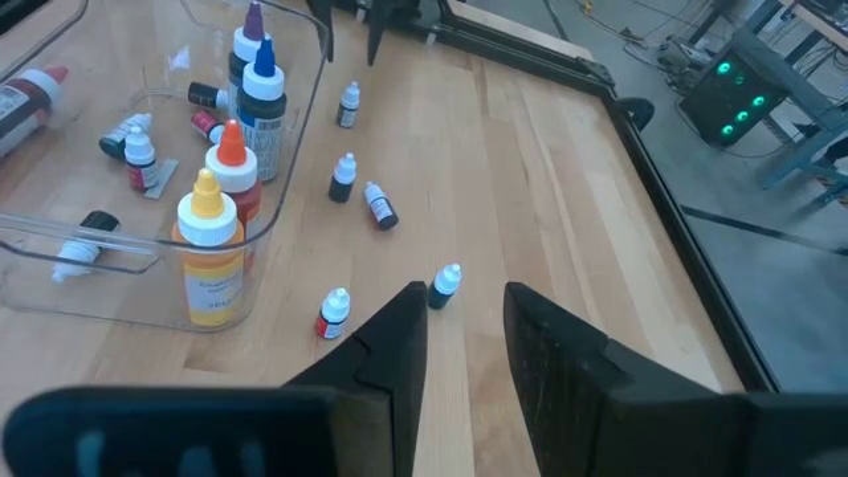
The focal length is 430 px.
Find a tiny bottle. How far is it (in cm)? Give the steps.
Pixel: (346, 167)
Edges: (337, 202), (349, 153)
Span in the image = √((349 − 337)² + (202 − 153)²) = 50 px
Physical span ≈ 4.4 cm
Distance = focal length × physical span ÷ span in the image = 430 × 4.4 ÷ 50 = 37.8 cm
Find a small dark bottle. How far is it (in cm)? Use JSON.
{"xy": [387, 219], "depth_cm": 36.4}
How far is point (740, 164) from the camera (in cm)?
303.4
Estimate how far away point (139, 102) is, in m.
0.370
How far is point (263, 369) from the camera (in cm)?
26.6
